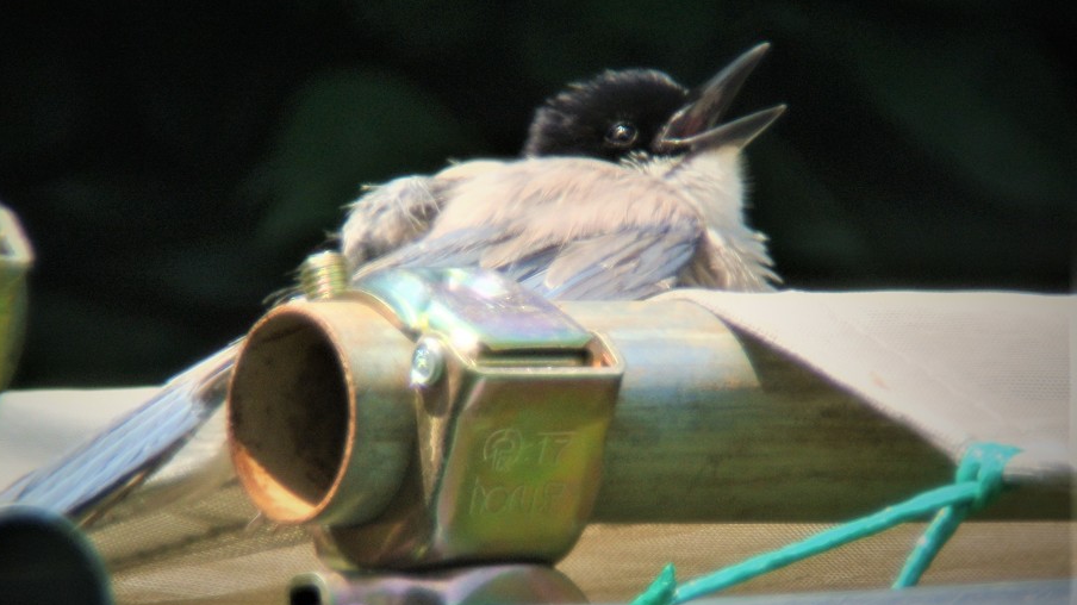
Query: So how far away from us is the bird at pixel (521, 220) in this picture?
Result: 0.625 metres
